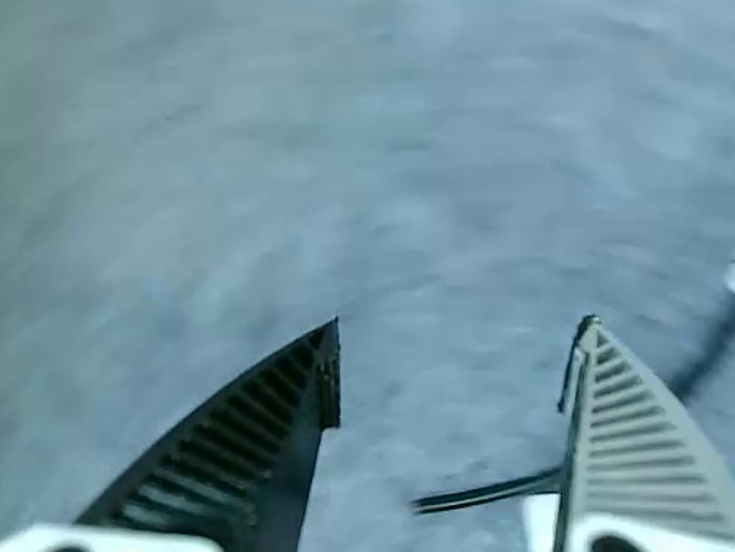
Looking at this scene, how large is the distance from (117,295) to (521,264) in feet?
0.390

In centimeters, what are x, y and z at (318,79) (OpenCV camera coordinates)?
(-1.3, -5.1, 16.9)

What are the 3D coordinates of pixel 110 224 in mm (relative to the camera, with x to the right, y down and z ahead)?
(-74, -15, 190)

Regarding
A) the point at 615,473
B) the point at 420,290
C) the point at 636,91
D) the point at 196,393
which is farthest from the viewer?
the point at 196,393

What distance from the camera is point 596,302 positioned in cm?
18.5

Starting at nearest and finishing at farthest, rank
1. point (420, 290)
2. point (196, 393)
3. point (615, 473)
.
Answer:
point (615, 473)
point (420, 290)
point (196, 393)

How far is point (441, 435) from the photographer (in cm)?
20.7

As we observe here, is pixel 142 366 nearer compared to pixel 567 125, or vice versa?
pixel 567 125

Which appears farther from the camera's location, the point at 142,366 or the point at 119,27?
the point at 142,366

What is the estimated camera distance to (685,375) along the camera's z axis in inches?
7.52

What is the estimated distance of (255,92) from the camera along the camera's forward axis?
172mm

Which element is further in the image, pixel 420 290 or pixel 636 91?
pixel 420 290

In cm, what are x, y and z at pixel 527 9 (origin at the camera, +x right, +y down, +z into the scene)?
(3.9, -6.4, 15.7)

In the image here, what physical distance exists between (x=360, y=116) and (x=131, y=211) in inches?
2.81

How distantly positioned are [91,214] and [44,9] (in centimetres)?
5.5

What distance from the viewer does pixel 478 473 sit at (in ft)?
0.690

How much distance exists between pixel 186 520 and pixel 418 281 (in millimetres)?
113

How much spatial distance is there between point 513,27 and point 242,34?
6.8 cm

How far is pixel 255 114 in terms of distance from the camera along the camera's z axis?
174 millimetres

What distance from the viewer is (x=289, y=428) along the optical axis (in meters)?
0.102

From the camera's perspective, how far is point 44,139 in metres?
0.182

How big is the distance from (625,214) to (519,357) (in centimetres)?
5.1

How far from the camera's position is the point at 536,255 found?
7.14 inches
